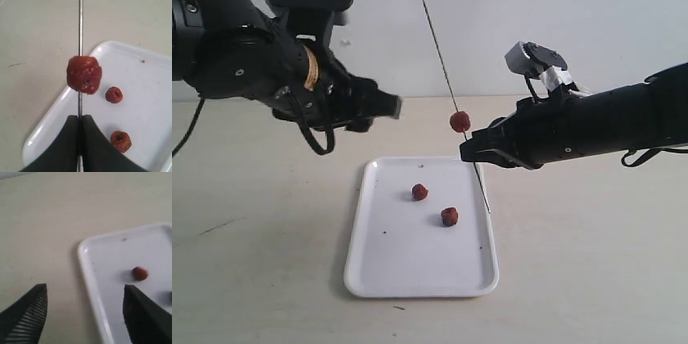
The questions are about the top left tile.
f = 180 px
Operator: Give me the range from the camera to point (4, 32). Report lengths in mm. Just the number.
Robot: 522
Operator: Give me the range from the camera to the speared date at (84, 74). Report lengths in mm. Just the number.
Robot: 100
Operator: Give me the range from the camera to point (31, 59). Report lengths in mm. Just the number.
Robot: 407
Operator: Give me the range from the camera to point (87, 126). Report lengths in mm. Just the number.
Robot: 99
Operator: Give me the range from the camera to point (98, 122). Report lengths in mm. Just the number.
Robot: 263
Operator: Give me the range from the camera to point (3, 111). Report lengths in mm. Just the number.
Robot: 375
